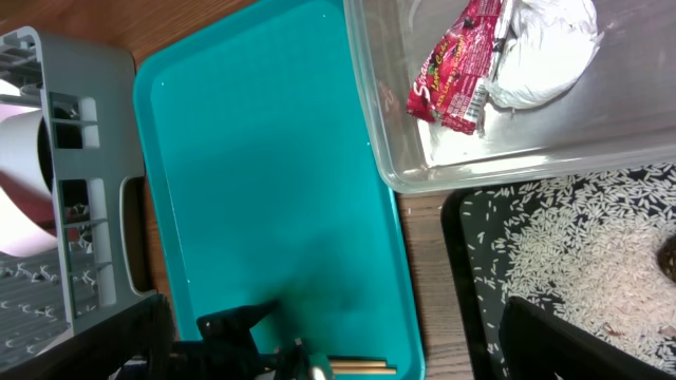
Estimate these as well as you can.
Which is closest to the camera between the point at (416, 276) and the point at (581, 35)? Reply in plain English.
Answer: Of the point at (416, 276) and the point at (581, 35), the camera is closer to the point at (581, 35).
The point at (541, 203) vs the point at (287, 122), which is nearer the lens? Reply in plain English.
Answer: Of the point at (541, 203) and the point at (287, 122), the one in front from the camera's view is the point at (541, 203).
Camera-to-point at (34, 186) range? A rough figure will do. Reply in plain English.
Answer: Relative to the camera, the point at (34, 186) sits at a depth of 355 millimetres.
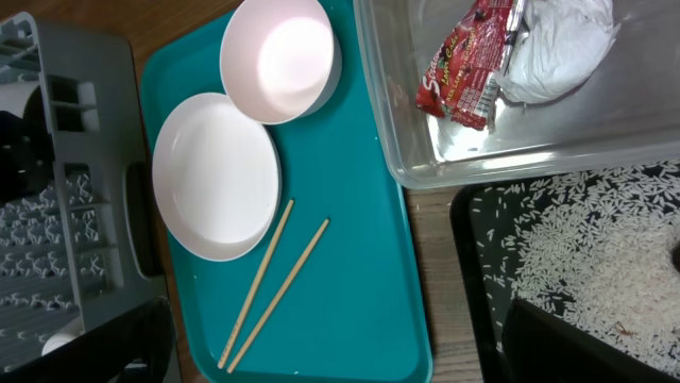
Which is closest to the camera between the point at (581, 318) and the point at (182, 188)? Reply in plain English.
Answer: Of the point at (581, 318) and the point at (182, 188), the camera is closer to the point at (581, 318).
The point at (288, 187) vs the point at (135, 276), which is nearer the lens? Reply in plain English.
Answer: Of the point at (288, 187) and the point at (135, 276), the one in front from the camera's view is the point at (288, 187).
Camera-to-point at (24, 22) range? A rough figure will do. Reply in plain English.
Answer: Relative to the camera, the point at (24, 22) sits at a depth of 374 millimetres.
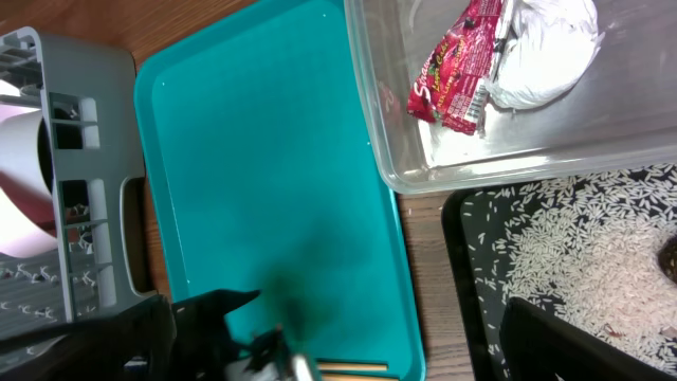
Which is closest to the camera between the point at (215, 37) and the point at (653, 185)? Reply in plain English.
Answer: Of the point at (215, 37) and the point at (653, 185), the camera is closer to the point at (653, 185).
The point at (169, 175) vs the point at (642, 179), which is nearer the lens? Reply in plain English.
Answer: Of the point at (169, 175) and the point at (642, 179), the one in front from the camera's view is the point at (642, 179).
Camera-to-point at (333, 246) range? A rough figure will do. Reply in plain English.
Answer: Relative to the camera, the point at (333, 246) sits at a depth of 347 millimetres.
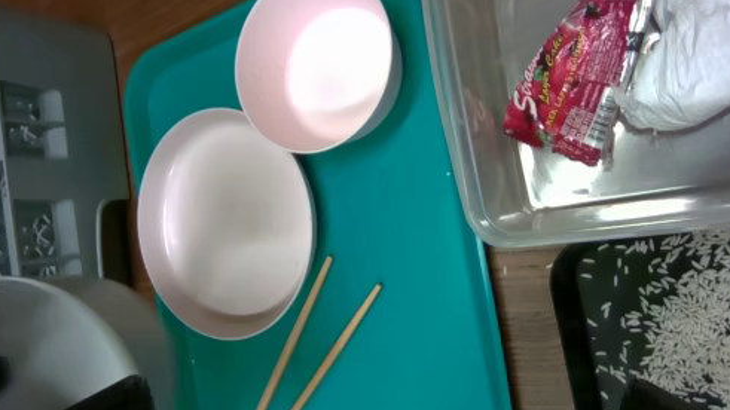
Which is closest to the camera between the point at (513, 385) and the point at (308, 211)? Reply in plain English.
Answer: Of the point at (513, 385) and the point at (308, 211), the camera is closer to the point at (513, 385).
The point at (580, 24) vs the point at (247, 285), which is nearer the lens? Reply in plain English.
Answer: Of the point at (580, 24) and the point at (247, 285), the one in front from the camera's view is the point at (580, 24).
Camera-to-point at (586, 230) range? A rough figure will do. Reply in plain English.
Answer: Relative to the camera, the point at (586, 230) sits at a depth of 195 millimetres.
